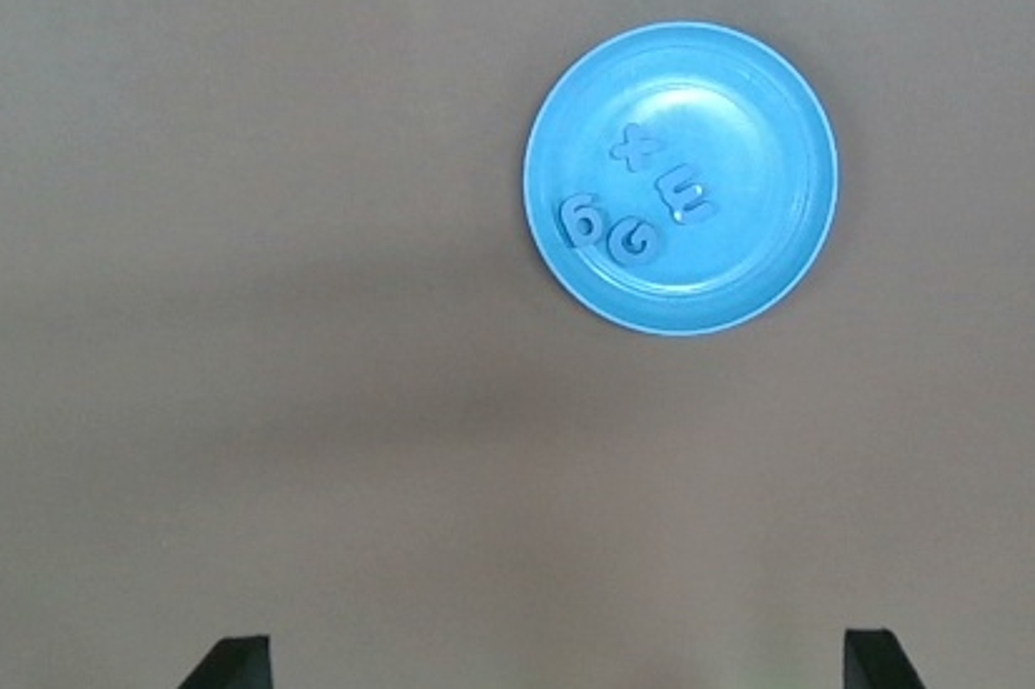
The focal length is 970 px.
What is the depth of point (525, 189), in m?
0.609
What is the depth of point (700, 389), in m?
0.669
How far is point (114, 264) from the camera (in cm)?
64.8
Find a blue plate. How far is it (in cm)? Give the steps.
Location: (680, 181)
Endpoints: (680, 23), (680, 334)
Apparent span = 334 - 23 = 311 px
Real span ≈ 19.6 cm
Distance = focal length · real span / apparent span = 970 · 19.6 / 311 = 61.1 cm
